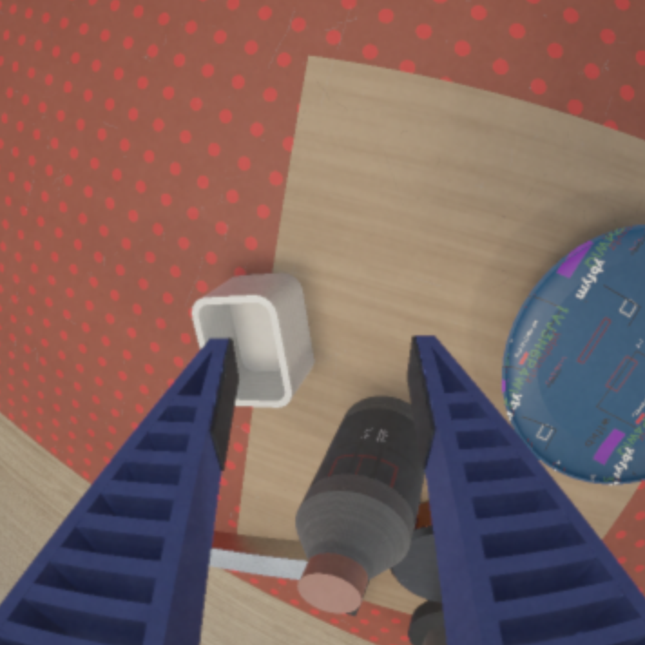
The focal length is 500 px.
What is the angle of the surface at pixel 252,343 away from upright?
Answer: About 90 degrees.
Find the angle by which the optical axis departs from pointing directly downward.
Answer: About 28 degrees.
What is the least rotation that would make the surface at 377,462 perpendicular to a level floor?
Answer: About 0 degrees.
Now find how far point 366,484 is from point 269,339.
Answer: About 12 centimetres.
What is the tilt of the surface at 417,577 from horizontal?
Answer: About 0 degrees.
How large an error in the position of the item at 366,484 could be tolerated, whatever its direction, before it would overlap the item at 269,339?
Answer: About 4 centimetres.
